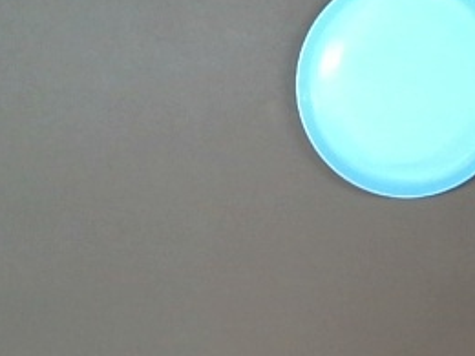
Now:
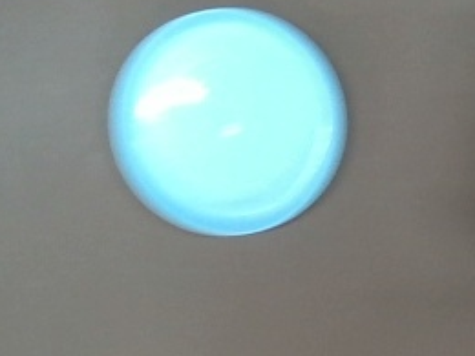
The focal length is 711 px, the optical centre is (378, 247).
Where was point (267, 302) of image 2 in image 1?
[418, 267]
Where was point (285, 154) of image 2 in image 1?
[457, 122]
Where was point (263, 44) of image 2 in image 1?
[450, 10]
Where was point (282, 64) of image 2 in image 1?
[465, 31]
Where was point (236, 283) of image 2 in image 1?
[390, 245]
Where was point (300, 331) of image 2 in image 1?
[446, 299]
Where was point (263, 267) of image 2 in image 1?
[419, 232]
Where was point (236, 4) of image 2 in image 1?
out of view
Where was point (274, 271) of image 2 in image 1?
[429, 237]
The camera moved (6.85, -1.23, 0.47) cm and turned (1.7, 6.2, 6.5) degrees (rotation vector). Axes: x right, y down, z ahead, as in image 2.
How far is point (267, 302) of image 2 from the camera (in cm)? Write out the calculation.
Same point in image 1: (418, 267)
Lens distortion: small
Corrected for the turn = (418, 267) rotated by (-1.7, -6.2, -6.5) degrees = (344, 288)
Disparity in x = 344 - 267 = 77 px
Pixels from centre = 344 - 378 = -34 px
Depth = (focal length · move right - pixels from centre · move ahead) / disparity = (711 · 6.85 - (-34) · 0.47) / 77 = (4870.35 - (-15.98)) / 77 = 4886.33 / 77 = 63.5 cm
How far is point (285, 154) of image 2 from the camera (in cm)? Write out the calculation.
Same point in image 1: (457, 122)
Lens distortion: small
Corrected for the turn = (457, 122) rotated by (-1.7, -6.2, -6.5) degrees = (366, 140)
Disparity in x = 366 - 285 = 81 px
Pixels from centre = 366 - 378 = -12 px
Depth = (focal length · move right - pixels from centre · move ahead) / disparity = (711 · 6.85 - (-12) · 0.47) / 81 = (4870.35 - (-5.64)) / 81 = 4875.99 / 81 = 60.2 cm
